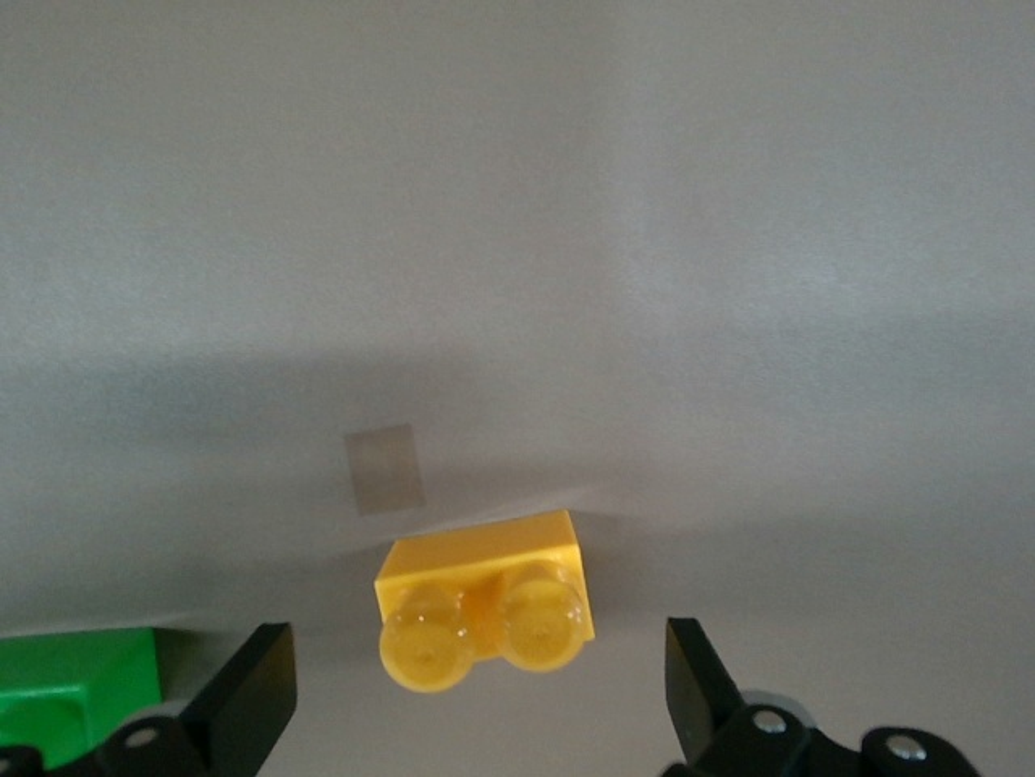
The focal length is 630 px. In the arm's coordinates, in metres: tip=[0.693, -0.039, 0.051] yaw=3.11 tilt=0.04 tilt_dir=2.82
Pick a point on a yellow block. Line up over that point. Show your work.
Yellow block: pixel (473, 594)
Spot straight below the gripper: (485, 590)
Error right in the image ≈ -0.004 m
Error up in the image ≈ -0.001 m
Image right, in the arm's axes = (cos(yaw), sin(yaw)) = (cos(3.11), sin(3.11)) = (-1.000, 0.032)
Image up, in the arm's axes = (-sin(yaw), cos(yaw)) = (-0.032, -1.000)
Move = error right × image right + error up × image up = -0.004 × (-1.000, 0.032) + (-0.001) × (-0.032, -1.000) = (0.004, 0.001) m
Goal = tip + move = (0.693, -0.039) + (0.004, 0.001) = (0.697, -0.038) m
Length of the move = √(0.004² + 0.001²) = 0.004 m
Lined up to begin with (within 0.02 m)? 0.004 < 0.02, so yes
